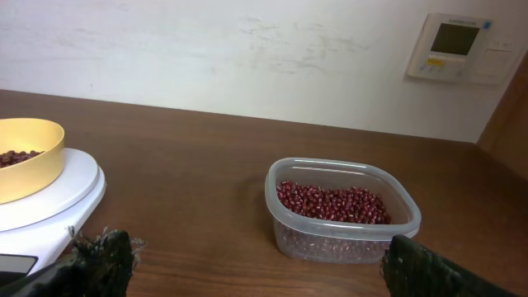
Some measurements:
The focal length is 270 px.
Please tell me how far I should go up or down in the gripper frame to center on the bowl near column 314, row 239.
12.0 cm down
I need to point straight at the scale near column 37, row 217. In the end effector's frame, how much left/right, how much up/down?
22.2 cm to the left and 10.0 cm down
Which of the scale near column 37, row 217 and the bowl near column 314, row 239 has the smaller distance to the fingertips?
The bowl
